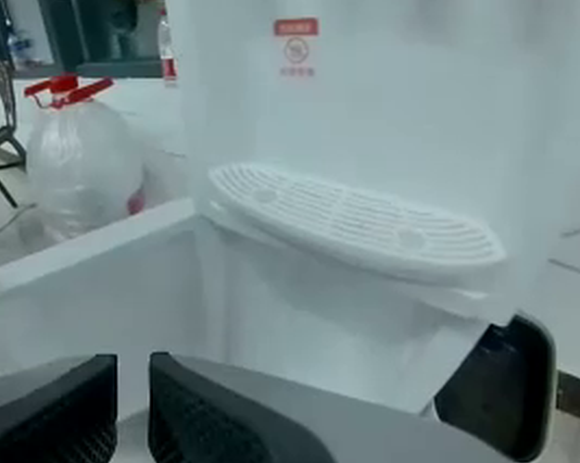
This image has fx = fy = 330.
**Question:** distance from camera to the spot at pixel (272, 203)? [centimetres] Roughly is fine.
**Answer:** From where the picture was taken, the spot at pixel (272, 203) is about 28 centimetres away.

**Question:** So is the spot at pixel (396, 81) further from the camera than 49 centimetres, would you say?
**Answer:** no

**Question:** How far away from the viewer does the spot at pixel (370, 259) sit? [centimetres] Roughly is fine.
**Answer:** The distance from the camera to the spot at pixel (370, 259) is 25 centimetres.

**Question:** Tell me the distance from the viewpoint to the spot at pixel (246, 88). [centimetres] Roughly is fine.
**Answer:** Relative to the camera, the spot at pixel (246, 88) sits at a depth of 27 centimetres.

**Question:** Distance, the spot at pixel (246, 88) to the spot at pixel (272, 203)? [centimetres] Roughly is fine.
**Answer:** From the spot at pixel (246, 88) to the spot at pixel (272, 203) it is 10 centimetres.

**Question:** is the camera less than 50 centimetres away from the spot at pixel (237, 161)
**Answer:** yes

